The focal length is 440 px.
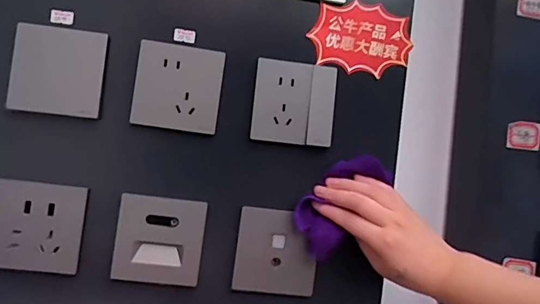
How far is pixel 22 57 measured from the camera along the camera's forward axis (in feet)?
1.386

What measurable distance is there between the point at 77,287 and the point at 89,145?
0.140 meters

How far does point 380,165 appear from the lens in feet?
1.503

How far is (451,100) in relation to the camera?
0.577m

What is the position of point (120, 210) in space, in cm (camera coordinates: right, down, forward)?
(-14.8, 5.8, 43.6)

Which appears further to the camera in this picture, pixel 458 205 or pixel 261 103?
pixel 458 205

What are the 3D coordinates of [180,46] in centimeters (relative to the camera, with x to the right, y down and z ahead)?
(-9.1, -10.7, 44.3)

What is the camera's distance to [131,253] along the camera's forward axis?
1.430 feet

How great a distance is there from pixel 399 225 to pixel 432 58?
0.963 ft

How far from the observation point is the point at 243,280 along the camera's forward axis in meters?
0.451

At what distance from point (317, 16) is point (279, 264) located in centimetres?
26.4

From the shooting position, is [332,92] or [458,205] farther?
[458,205]

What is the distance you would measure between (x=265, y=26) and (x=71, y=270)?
0.313 meters

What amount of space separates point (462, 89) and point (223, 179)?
334 mm

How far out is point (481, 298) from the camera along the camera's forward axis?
392 millimetres

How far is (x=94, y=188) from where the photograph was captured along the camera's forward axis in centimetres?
43.7

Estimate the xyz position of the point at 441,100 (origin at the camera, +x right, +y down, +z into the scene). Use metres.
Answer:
(0.234, -0.069, 0.595)

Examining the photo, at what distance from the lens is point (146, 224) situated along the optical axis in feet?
1.441

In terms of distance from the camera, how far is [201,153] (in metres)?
0.447

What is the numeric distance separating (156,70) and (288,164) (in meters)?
0.164
